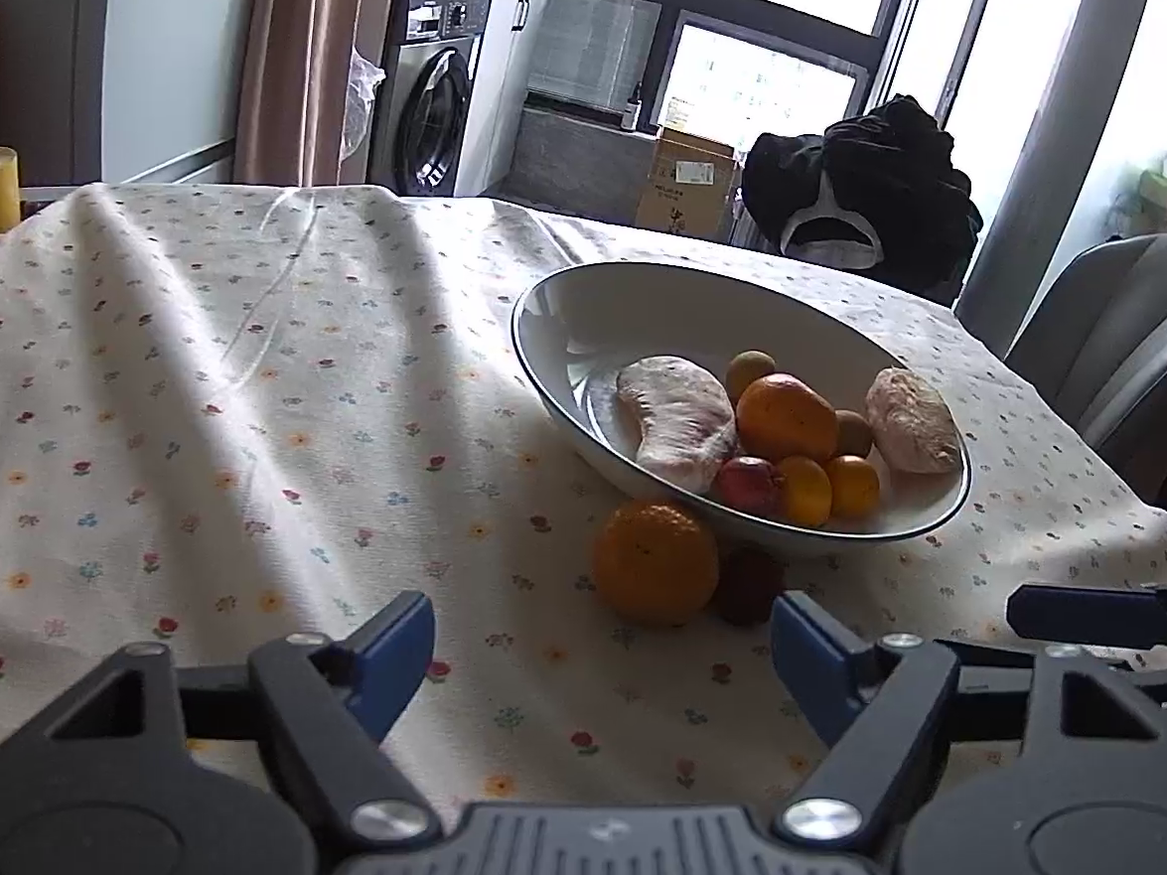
> I'd like to know the width of the large orange at (656, 561).
1) 25 mm 2) 38 mm 3) 17 mm
2) 38 mm
> Between the white bowl and the large orange at (656, 561), which is at greater depth?
1) the white bowl 2) the large orange
1) the white bowl
